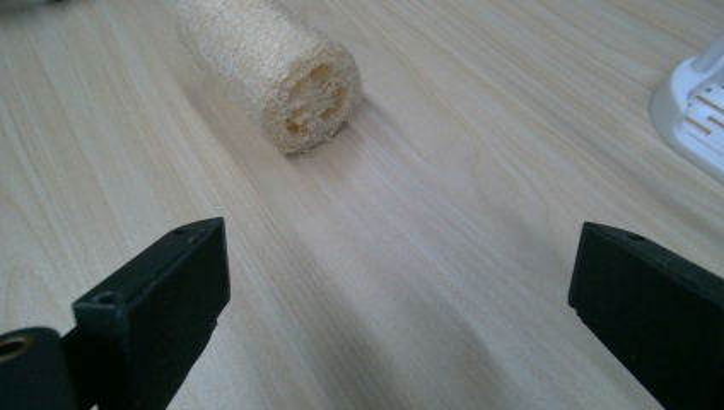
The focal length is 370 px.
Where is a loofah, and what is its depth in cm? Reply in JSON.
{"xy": [274, 72], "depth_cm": 13.4}
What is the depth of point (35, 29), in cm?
22.1
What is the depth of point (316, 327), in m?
0.13
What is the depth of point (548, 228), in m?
0.15
